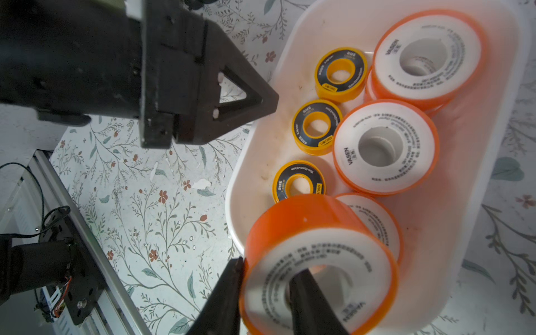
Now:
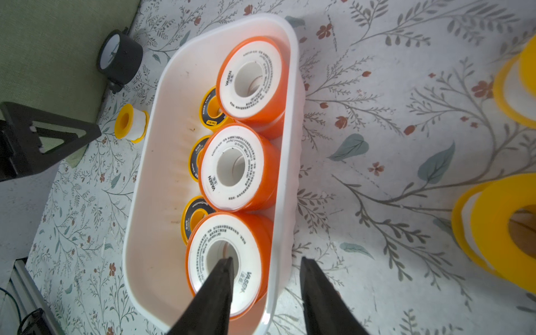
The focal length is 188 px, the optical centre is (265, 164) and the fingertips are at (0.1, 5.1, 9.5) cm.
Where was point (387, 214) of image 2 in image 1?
[525, 248]
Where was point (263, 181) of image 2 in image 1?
[424, 174]
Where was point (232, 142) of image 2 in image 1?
[387, 121]
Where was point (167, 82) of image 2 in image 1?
[306, 25]
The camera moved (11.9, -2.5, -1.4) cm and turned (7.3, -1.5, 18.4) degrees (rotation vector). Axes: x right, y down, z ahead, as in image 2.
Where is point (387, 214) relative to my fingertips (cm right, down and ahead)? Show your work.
In image 1: (525, 248)
Lens distortion: small
With the camera's turn undone = (525, 248) rotated by (-7.3, 1.5, -18.4) degrees = (569, 185)
Parallax in x = 569 − 387 = 182 px
Pixels from centre = 569 − 265 = 304 px
Depth = (focal length × move right − pixels from centre × move ahead) / parallax = (188 × 11.9 − 304 × (-1.4)) / 182 = (2237.2 − (-425.6)) / 182 = 2662.8 / 182 = 14.6 cm
Right of the camera ≈ 9.5 cm
Down from the camera ≈ 3.7 cm
Offset = (right, down, depth) − fingertips = (9.5, 3.7, 14.6) − (0.1, 5.1, 9.5) = (9.4, -1.4, 5.1) cm
Would the fingertips close on that exact spot? no
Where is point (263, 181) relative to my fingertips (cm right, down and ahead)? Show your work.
In image 1: (424, 174)
Lens distortion: small
With the camera's turn undone = (424, 174) rotated by (-7.3, 1.5, -18.4) degrees = (431, 145)
Parallax in x = 431 − 263 = 168 px
Pixels from centre = 431 − 265 = 166 px
Depth = (focal length × move right − pixels from centre × move ahead) / parallax = (188 × 11.9 − 166 × (-1.4)) / 168 = (2237.2 − (-232.4)) / 168 = 2469.6 / 168 = 14.7 cm
Right of the camera = (x − centre x) × depth / focal length = (263 − 265) × 14.7 / 188 = -0.2 cm
Down from the camera = (y − centre y) × depth / focal length = (181 − 164) × 14.7 / 188 = 1.3 cm
Offset = (right, down, depth) − fingertips = (-0.2, 1.3, 14.7) − (0.1, 5.1, 9.5) = (-0.3, -3.8, 5.2) cm
Would the fingertips close on that exact spot? no
